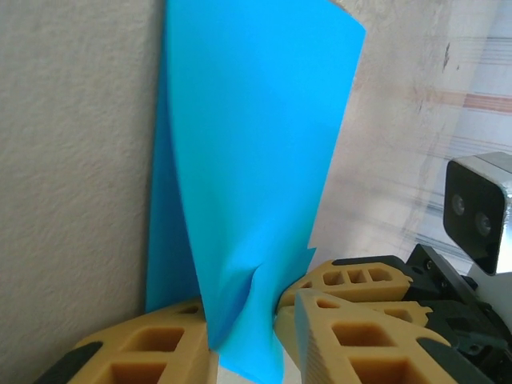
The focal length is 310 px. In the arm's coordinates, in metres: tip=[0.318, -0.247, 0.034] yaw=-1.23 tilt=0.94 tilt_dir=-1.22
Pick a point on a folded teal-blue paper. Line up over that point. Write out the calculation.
Folded teal-blue paper: at (256, 160)
Where the gripper would land: (220, 284)
Offset right in the picture ≈ 0.020 m
Offset up in the picture ≈ 0.036 m
Picture right, in the arm's axes = (cos(yaw), sin(yaw)) = (cos(-1.23), sin(-1.23)) = (0.334, -0.942)
Picture up, in the arm's axes = (-sin(yaw), cos(yaw)) = (0.942, 0.334)
Move = offset right × picture right + offset up × picture up = 0.020 × (0.334, -0.942) + 0.036 × (0.942, 0.334) = (0.041, -0.007) m
Goal = tip + move = (0.318, -0.247) + (0.041, -0.007) = (0.359, -0.254) m
Distance to move = √(0.041² + (-0.007)²) = 0.042 m
Lined up to begin with (within 0.02 m)? 0.042 ≥ 0.02, so no
